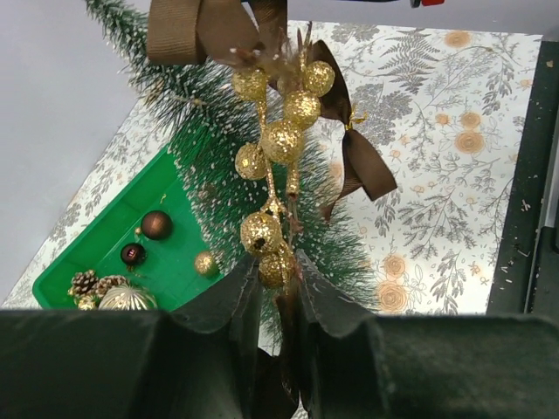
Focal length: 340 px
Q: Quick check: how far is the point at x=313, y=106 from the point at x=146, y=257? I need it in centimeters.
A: 49.0 centimeters.
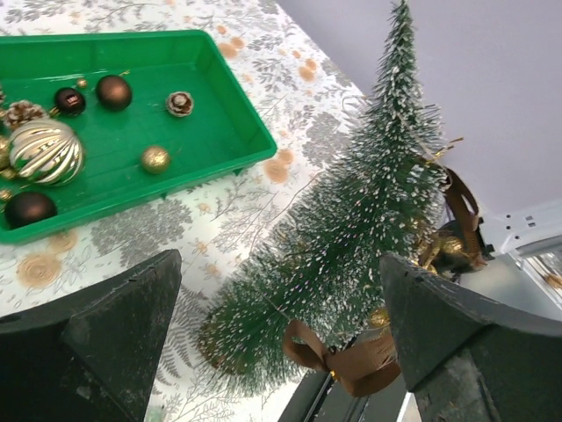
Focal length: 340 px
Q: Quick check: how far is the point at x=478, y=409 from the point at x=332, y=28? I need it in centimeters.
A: 87.0 centimeters.
